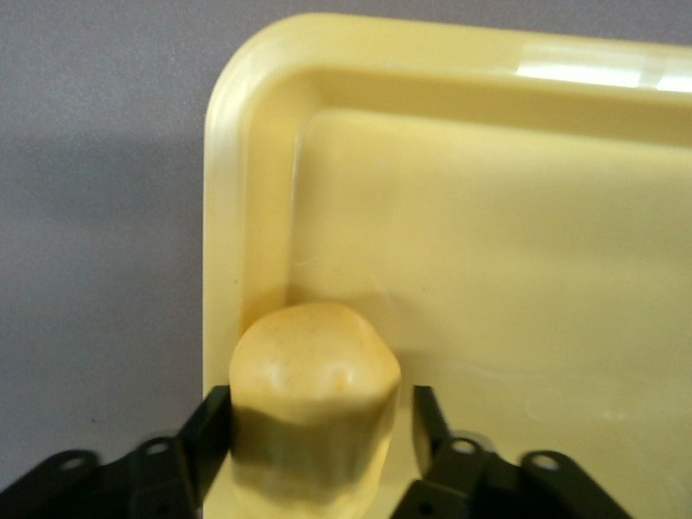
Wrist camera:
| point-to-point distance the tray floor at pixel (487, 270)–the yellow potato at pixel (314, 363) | 8.0 cm |
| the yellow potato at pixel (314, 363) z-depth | 13.6 cm |
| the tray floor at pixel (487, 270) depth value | 16.8 cm |
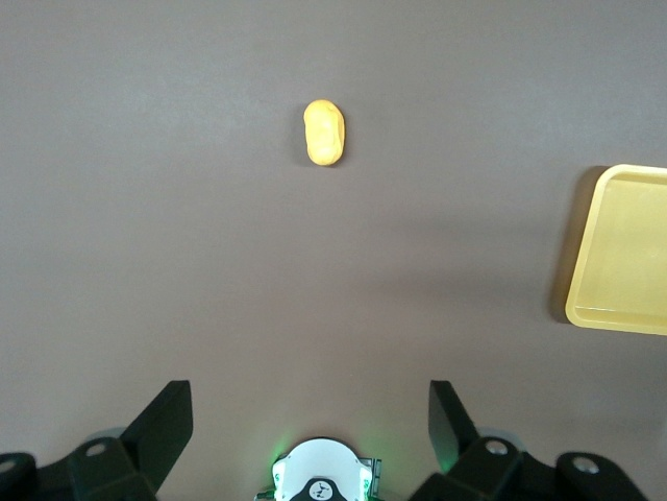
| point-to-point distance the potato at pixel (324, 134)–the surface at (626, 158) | 46.3 cm |
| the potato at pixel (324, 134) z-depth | 57.2 cm |
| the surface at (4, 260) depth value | 69.4 cm |
